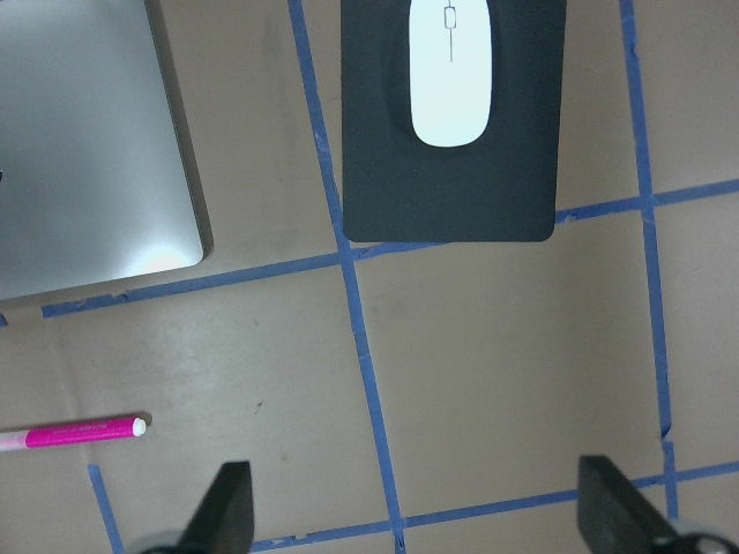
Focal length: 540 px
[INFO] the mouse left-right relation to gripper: right
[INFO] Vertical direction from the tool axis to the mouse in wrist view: up
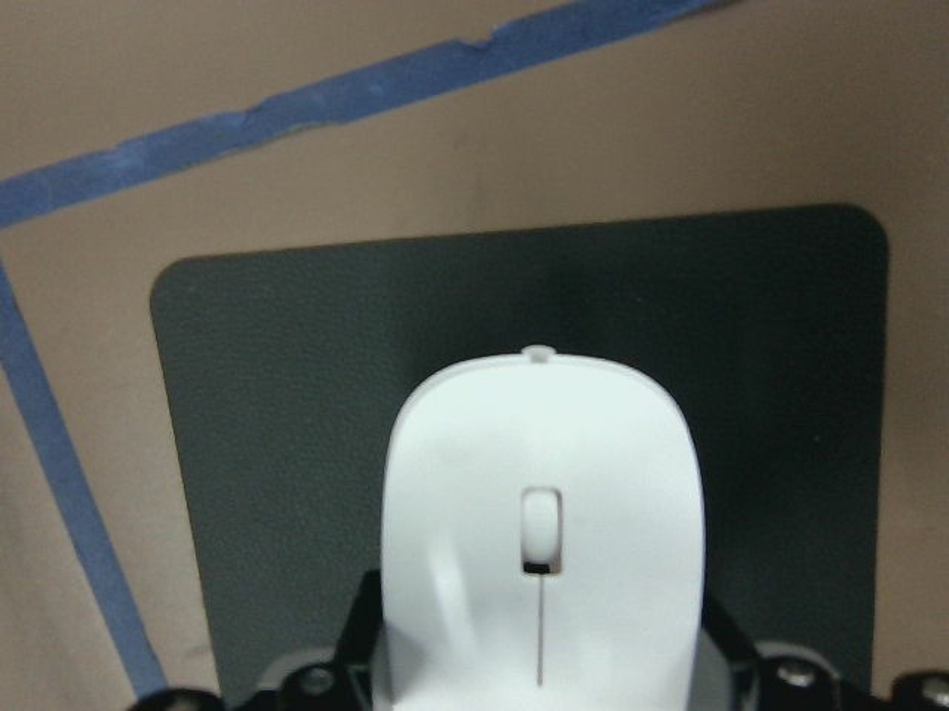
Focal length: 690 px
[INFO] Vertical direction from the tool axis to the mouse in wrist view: up
